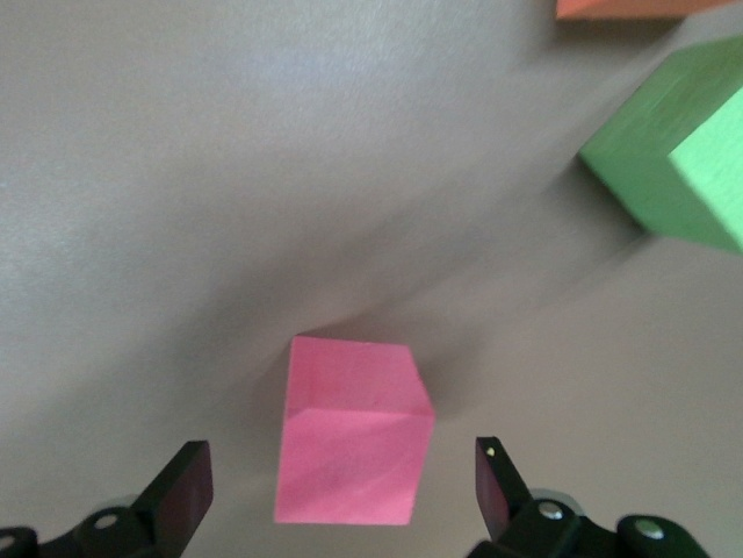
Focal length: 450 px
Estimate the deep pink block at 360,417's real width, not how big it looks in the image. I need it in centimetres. 5.7 cm.
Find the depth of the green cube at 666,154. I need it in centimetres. 15.8 cm.
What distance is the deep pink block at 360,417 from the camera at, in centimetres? 17.5 cm.
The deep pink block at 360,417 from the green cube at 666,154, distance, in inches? 5.8 in.
